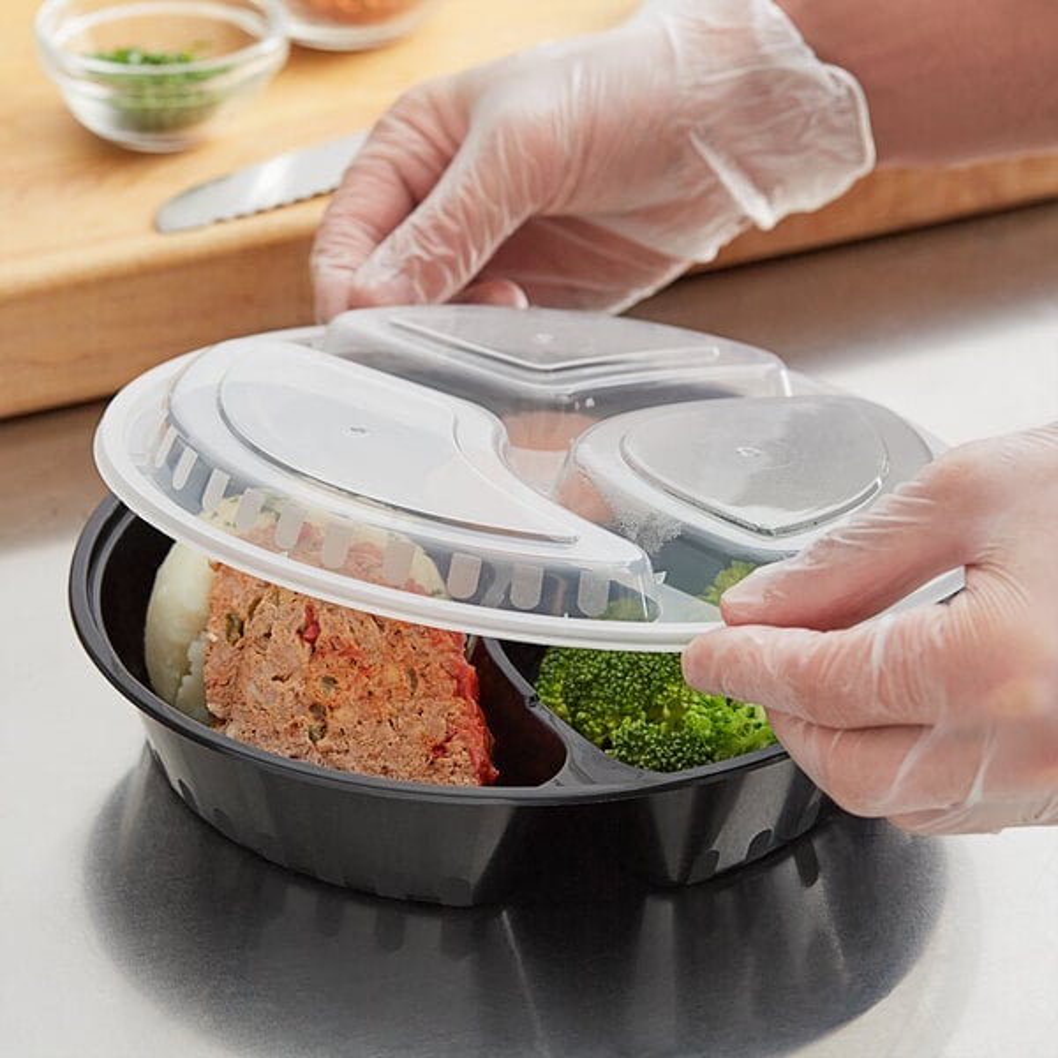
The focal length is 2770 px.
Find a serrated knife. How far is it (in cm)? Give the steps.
Pixel: (261, 186)
Endpoints: (156, 223), (365, 136)
Span in the image = sqrt((365 - 156)^2 + (223 - 136)^2) = 226 px
Real span: about 7.7 cm
Depth = focal length * real span / span in the image = 2770 * 7.7 / 226 = 94.4 cm
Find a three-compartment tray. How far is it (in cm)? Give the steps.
Pixel: (501, 547)
Endpoints: (71, 575), (946, 582)
Span in the image = sqrt((946 - 71)^2 + (582 - 575)^2) = 875 px
Real span: about 21.6 cm
Depth = focal length * real span / span in the image = 2770 * 21.6 / 875 = 68.4 cm
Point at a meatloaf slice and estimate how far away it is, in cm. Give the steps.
Pixel: (342, 686)
Endpoints: (208, 630), (491, 746)
Span in the image = sqrt((491 - 208)^2 + (746 - 630)^2) = 306 px
Real span: about 7.6 cm
Depth = focal length * real span / span in the image = 2770 * 7.6 / 306 = 68.8 cm
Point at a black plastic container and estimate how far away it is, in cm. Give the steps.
Pixel: (415, 812)
Endpoints: (92, 658), (785, 843)
Span in the image = sqrt((785 - 92)^2 + (843 - 658)^2) = 717 px
Real span: about 17.8 cm
Depth = focal length * real span / span in the image = 2770 * 17.8 / 717 = 68.8 cm
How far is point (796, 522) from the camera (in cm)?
67.0
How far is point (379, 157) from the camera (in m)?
0.875
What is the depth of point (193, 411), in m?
0.693
